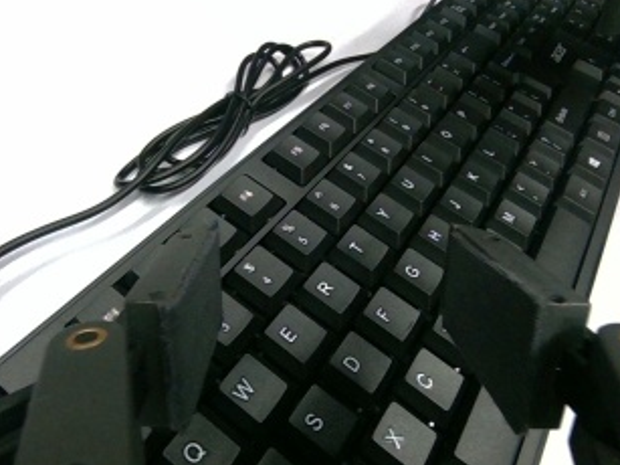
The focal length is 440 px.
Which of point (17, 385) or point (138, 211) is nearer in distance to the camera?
point (17, 385)

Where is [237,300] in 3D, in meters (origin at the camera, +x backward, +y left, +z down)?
(-0.128, 0.021, 0.020)

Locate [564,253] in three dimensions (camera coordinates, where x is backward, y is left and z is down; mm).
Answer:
(-163, -93, 8)

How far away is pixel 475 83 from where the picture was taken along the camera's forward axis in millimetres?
215

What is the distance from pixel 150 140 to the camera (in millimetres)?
185

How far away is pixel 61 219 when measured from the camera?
5.63 inches

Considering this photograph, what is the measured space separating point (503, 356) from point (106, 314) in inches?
3.79

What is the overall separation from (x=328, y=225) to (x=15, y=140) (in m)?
0.132

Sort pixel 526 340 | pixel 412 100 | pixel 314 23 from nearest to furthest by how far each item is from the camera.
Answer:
pixel 526 340
pixel 412 100
pixel 314 23

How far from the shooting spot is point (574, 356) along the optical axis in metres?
0.066

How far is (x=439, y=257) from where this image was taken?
149mm

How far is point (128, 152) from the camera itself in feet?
0.586

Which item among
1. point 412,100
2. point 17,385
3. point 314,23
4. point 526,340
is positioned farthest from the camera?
point 314,23

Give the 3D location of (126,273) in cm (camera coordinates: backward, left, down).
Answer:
(-12.5, 5.3, 1.2)

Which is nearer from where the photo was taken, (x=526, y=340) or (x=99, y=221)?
(x=526, y=340)

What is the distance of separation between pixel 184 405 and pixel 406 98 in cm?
16.5

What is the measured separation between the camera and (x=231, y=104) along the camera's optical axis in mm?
188

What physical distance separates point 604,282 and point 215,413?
16.2 centimetres

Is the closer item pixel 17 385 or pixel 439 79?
pixel 17 385

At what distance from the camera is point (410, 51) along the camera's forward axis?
0.721ft

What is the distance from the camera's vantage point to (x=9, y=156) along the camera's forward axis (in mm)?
167

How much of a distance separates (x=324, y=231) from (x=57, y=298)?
0.089 meters

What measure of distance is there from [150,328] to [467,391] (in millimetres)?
98
